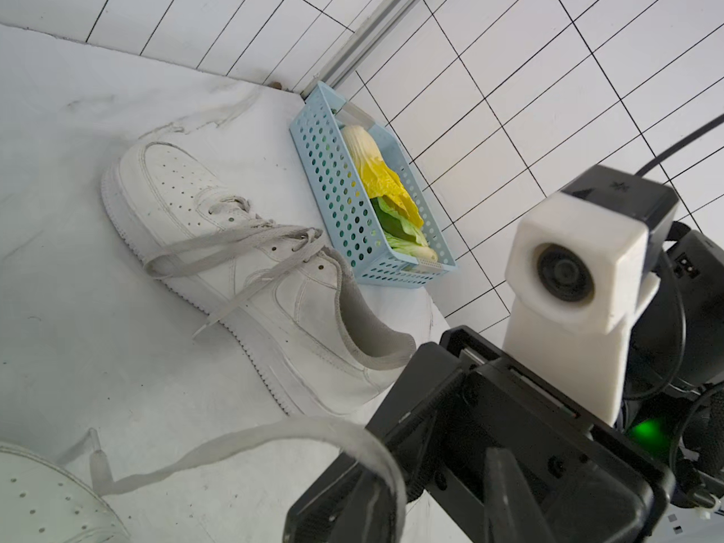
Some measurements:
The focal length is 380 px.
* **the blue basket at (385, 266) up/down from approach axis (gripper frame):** 5.4 in down
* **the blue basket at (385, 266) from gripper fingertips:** 15.7 in
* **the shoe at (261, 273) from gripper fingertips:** 8.9 in
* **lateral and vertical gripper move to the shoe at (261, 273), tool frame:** 4.6 in left and 1.9 in down
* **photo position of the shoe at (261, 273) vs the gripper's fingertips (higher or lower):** higher
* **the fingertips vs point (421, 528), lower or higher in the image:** higher
